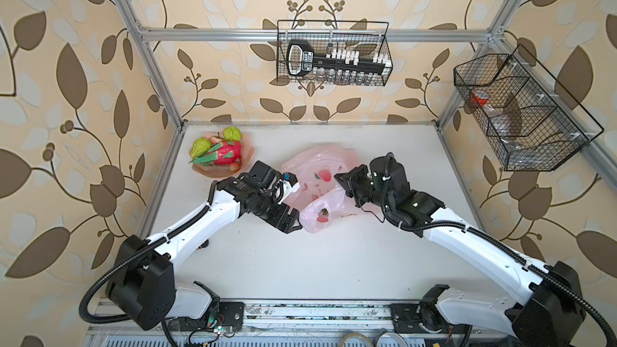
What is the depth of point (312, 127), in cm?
123.0
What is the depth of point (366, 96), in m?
1.156
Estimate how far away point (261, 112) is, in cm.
121.3
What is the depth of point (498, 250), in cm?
45.9
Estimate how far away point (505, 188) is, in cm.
89.9
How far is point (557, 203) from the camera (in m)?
0.720
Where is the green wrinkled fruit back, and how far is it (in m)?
(232, 133), 1.068 m
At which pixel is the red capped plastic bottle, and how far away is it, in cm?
(481, 95), 89.3 cm
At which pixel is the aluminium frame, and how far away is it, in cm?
(534, 162), 66.3 cm
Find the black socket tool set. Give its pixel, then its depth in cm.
(363, 68), 86.0 cm
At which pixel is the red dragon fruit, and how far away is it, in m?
(227, 152), 1.013 m
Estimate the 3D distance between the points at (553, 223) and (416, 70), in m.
0.639
